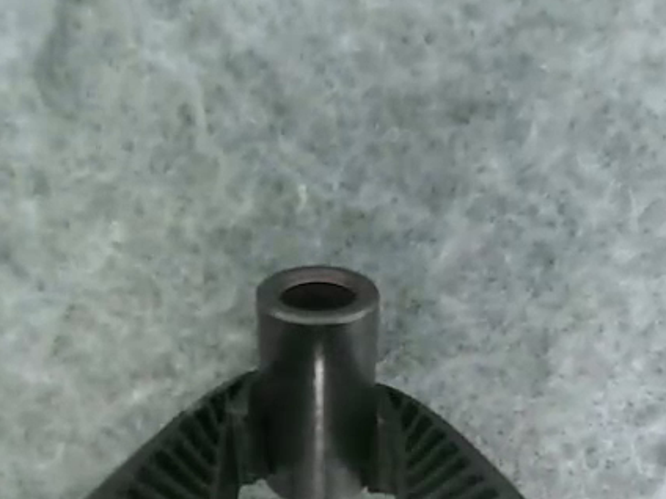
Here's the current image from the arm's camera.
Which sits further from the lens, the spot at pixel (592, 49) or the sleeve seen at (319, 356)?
The more distant is the spot at pixel (592, 49).
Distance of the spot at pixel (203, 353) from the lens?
The spot at pixel (203, 353) sits about 5.2 inches away.
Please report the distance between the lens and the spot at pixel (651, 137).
5.2 inches from the camera.
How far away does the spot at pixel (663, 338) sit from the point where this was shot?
Roughly 5.3 inches.
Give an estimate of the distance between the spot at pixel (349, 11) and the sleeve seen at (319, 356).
approx 2.5 inches
